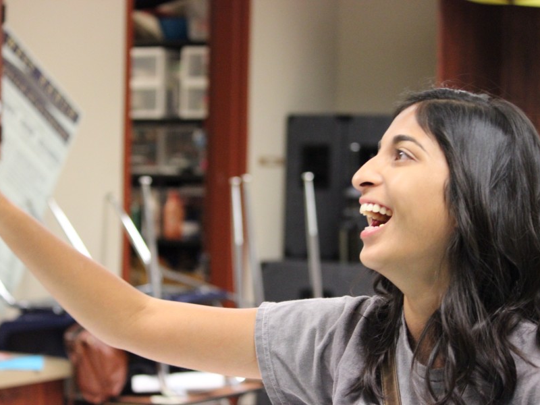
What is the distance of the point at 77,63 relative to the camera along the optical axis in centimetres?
364

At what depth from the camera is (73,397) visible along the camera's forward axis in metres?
2.86

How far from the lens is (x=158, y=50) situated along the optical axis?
5226 mm

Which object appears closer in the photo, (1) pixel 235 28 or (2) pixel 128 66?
(2) pixel 128 66

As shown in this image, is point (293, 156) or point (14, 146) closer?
point (14, 146)

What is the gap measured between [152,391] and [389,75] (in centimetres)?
330

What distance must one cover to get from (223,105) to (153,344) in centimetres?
349

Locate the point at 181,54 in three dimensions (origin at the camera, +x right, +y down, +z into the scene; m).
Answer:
(-0.51, -0.86, 5.24)

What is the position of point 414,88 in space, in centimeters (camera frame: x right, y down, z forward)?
(89, -71, 560)

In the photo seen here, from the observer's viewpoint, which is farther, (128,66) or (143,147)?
(143,147)

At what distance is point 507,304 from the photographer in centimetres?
129

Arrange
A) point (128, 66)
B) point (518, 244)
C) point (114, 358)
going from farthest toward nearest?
point (128, 66)
point (114, 358)
point (518, 244)

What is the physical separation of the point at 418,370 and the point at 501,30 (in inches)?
143

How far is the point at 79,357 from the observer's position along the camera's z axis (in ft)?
9.23

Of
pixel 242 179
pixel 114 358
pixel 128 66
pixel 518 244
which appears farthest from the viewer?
pixel 242 179

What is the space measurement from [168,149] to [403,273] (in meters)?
4.29

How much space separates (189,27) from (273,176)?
3.31 ft

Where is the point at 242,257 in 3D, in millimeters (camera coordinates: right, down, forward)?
(-146, 294, 4834)

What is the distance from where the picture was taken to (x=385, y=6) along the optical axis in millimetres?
5800

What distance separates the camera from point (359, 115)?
4.97m

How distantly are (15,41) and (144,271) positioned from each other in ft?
6.92

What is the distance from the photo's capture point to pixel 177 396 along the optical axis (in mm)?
3053

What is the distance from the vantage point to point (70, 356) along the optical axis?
2837 millimetres
